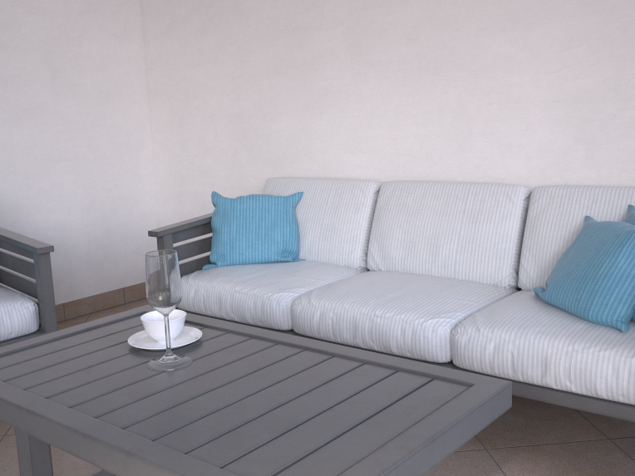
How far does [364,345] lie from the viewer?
257 cm

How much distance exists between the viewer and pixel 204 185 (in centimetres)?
414

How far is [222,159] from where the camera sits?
4021 mm

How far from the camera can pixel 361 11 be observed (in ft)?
10.9

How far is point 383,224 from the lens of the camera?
3.09m

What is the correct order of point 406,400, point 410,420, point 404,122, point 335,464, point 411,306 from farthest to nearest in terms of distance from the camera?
point 404,122, point 411,306, point 406,400, point 410,420, point 335,464

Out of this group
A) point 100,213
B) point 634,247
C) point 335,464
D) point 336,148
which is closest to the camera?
point 335,464

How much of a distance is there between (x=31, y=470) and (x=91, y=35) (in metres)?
2.81

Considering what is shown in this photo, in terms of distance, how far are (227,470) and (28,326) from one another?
6.22ft

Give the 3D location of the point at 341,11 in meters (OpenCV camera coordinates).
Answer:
(0.11, -1.04, 3.38)

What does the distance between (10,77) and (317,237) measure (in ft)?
5.85

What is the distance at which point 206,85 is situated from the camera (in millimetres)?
4002

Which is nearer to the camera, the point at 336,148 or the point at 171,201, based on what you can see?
the point at 336,148

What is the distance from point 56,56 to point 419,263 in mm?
2259

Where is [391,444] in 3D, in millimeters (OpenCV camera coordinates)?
(134, 376, 1355)

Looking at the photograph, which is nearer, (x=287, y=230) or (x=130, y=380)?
(x=130, y=380)

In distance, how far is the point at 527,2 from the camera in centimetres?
284

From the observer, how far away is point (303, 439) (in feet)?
4.60

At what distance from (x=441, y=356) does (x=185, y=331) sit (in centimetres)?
84

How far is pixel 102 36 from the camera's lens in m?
4.06

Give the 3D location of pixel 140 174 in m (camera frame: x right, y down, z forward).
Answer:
(-1.05, -0.38, 4.33)

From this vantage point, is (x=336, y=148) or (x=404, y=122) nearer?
(x=404, y=122)

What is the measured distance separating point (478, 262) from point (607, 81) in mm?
801
